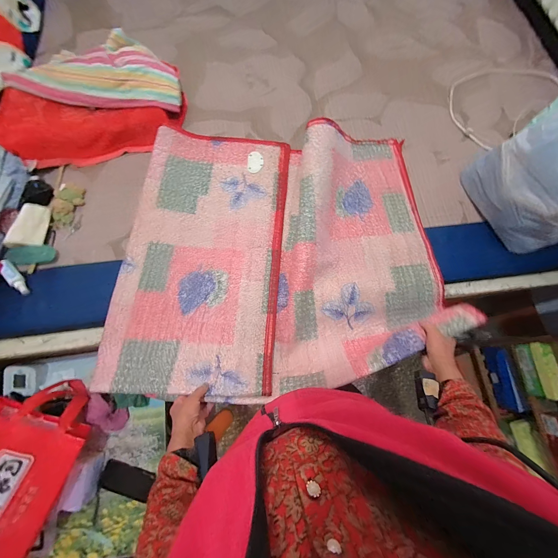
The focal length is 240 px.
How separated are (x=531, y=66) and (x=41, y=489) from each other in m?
2.299

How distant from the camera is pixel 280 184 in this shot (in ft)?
2.655

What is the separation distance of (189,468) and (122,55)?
1210 millimetres

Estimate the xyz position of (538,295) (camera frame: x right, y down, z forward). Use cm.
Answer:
(126.6, 8.3, 117.5)

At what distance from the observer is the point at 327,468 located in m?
0.221

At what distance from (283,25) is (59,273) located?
1.358 m

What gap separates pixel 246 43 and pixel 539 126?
107.3 centimetres

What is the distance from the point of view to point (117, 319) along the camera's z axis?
67.2 cm

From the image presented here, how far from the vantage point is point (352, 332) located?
28.00 inches

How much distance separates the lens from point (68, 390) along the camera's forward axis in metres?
0.859

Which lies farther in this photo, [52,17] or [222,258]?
[52,17]

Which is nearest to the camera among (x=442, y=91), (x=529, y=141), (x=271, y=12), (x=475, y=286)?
(x=529, y=141)

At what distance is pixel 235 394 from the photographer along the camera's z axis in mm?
580

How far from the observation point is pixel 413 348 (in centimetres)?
55.1

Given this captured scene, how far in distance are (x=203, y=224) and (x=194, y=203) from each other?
0.086 metres

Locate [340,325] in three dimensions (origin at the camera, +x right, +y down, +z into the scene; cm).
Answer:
(18.1, 13.8, 71.0)

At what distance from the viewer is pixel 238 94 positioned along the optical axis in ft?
3.158

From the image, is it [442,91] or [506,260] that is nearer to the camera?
[506,260]

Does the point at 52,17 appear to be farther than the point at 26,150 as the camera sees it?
Yes

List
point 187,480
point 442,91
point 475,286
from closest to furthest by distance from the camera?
point 187,480 < point 475,286 < point 442,91

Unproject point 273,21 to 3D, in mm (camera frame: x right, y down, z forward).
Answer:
(-26, -1150, 1074)

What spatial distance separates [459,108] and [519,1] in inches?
24.43

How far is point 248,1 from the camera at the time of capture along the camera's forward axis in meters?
1.106
